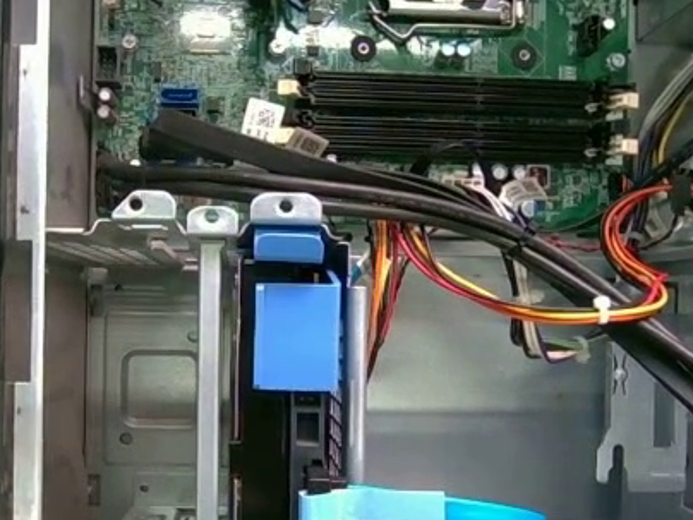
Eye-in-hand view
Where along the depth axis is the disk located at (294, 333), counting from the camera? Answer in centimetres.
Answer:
Around 16.5 cm.
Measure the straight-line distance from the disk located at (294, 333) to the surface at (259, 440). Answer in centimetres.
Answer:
Around 2.8 cm.
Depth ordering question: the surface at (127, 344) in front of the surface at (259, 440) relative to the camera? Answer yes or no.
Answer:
No.
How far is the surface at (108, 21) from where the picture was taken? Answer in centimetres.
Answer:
Around 30.3 cm.
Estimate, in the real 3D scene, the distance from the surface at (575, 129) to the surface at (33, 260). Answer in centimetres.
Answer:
Around 25.8 cm.
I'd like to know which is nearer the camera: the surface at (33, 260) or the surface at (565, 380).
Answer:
The surface at (33, 260).
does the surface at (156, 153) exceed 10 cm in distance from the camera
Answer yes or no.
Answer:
Yes.
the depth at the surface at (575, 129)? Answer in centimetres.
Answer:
Around 32.8 cm.
